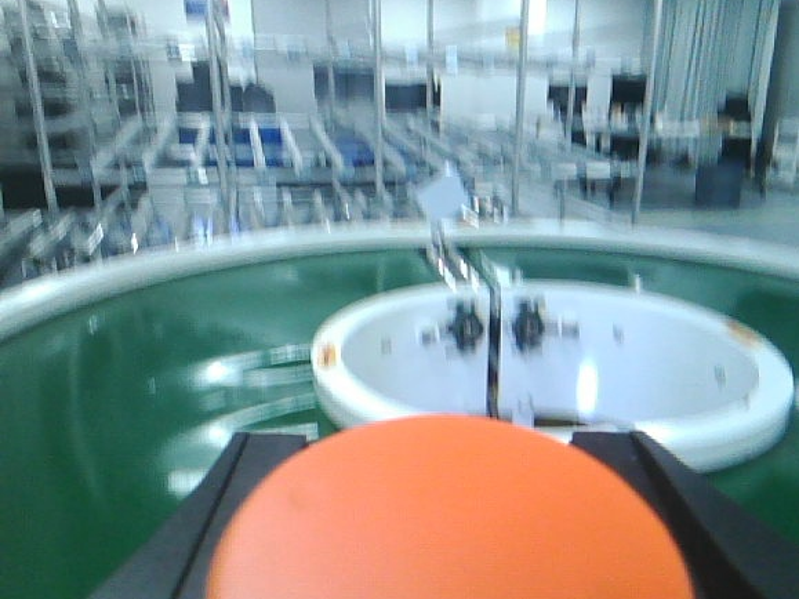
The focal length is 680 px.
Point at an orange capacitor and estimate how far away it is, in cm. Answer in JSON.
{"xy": [424, 534], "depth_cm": 8.0}
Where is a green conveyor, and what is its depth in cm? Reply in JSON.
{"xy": [108, 411], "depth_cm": 82.1}
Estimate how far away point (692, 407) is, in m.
1.06
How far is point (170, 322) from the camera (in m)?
1.12
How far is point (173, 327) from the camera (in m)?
1.09
